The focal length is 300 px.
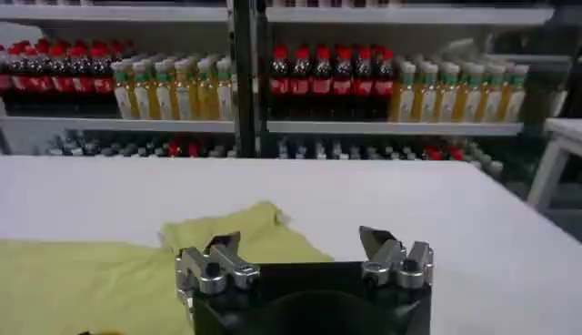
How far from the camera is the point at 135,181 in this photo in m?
0.494

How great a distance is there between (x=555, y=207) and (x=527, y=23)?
1.377 metres

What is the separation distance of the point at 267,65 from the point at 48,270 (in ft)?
2.771

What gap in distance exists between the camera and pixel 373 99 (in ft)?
3.415

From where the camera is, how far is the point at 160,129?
3.541ft

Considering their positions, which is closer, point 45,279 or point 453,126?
point 45,279

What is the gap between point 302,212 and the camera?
0.419 m

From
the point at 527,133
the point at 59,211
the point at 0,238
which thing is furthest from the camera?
the point at 527,133

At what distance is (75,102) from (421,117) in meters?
1.235

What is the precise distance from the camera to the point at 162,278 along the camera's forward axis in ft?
0.994

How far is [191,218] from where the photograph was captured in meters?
0.401

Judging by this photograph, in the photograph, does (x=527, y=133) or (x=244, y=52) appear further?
(x=527, y=133)

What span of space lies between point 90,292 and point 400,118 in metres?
0.998

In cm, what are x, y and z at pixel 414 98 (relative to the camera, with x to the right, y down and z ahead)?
(41.1, -25.5, 103.1)

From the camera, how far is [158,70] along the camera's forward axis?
1.024 m

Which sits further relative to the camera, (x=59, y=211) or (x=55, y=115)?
(x=55, y=115)

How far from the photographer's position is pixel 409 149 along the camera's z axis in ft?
4.011

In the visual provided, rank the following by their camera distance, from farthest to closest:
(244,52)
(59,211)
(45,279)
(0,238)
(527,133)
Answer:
(527,133), (244,52), (59,211), (0,238), (45,279)

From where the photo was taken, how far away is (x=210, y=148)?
1232 mm

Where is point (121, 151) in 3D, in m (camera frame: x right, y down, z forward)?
(-0.696, -0.087, 1.201)

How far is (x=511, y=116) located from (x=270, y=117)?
834 mm

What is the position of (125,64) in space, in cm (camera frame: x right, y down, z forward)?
(-58.6, -37.8, 103.7)

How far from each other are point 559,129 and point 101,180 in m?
1.137
